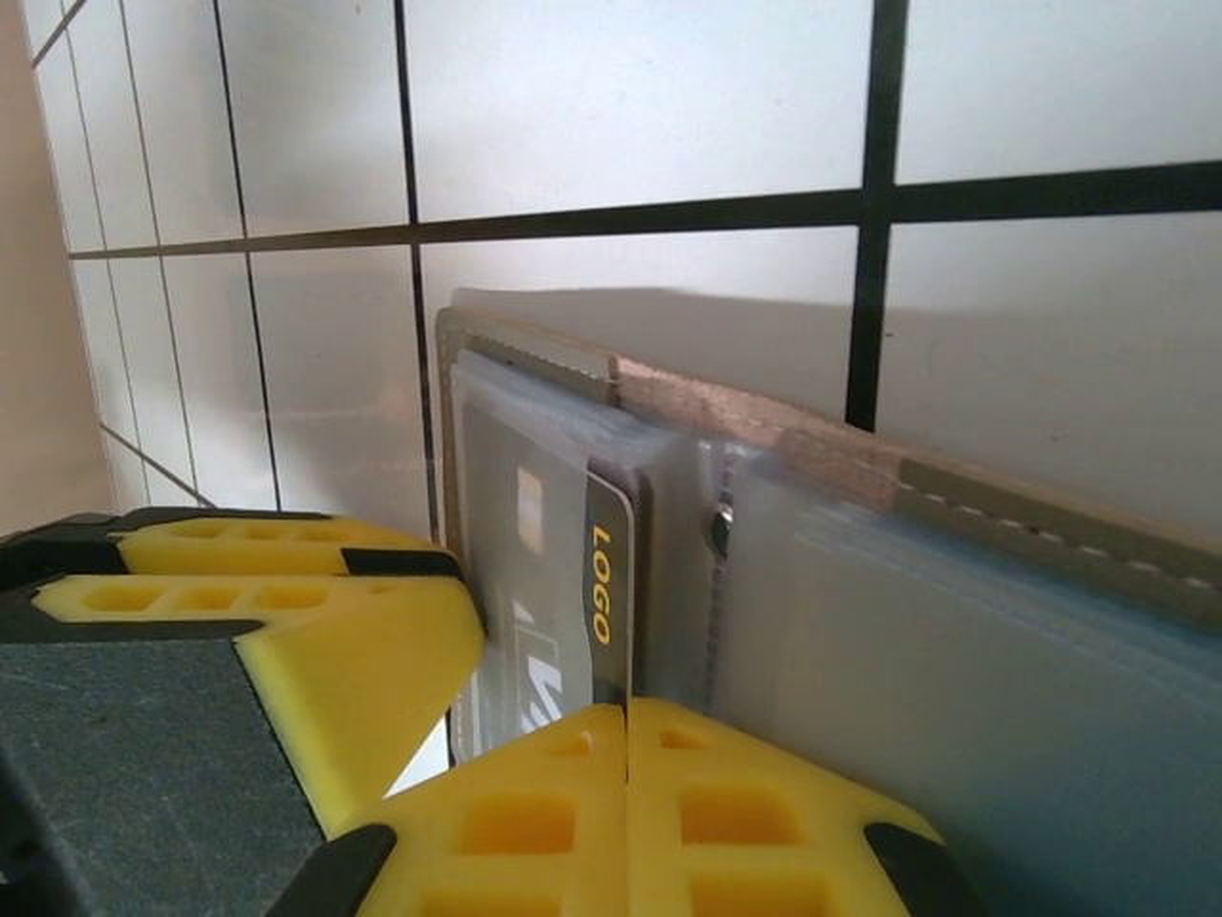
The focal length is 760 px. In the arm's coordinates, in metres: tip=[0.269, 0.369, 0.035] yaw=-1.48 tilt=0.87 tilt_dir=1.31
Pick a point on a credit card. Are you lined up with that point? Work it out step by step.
Credit card: pixel (611, 572)
Spot straight below the gripper: (687, 714)
Offset right in the image ≈ -0.004 m
Offset up in the image ≈ 0.020 m
Image right, in the arm's axes = (cos(yaw), sin(yaw)) = (cos(-1.48), sin(-1.48)) = (0.091, -0.996)
Image up, in the arm's axes = (-sin(yaw), cos(yaw)) = (0.996, 0.091)
Move = offset right * image right + offset up * image up = -0.004 * (0.091, -0.996) + 0.020 * (0.996, 0.091) = (0.020, 0.006) m
New position = tip + move = (0.269, 0.369) + (0.020, 0.006) = (0.289, 0.375) m
Distance to move = sqrt(0.020^2 + 0.006^2) = 0.021 m
Lined up (within 0.02 m)? 0.021 >= 0.02, so no
